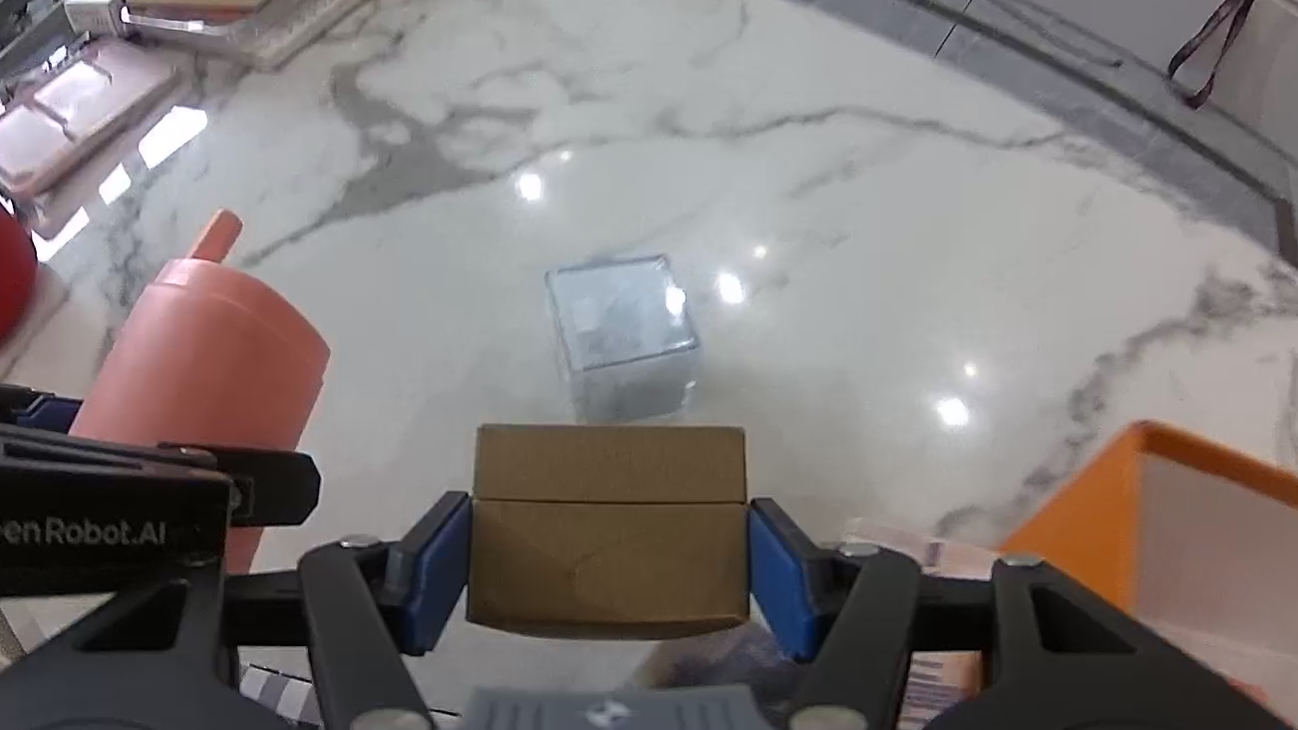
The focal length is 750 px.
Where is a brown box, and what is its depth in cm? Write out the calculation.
Pixel: (603, 530)
Edges: (607, 637), (609, 427)
Apparent span = sqrt((609 - 607)^2 + (637 - 427)^2) = 210 px
Physical span ≈ 4.0 cm
Depth = focal length * physical span / apparent span = 750 * 4.0 / 210 = 14.3 cm
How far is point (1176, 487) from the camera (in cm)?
16.3
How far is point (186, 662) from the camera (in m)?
0.06
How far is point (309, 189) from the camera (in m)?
0.37
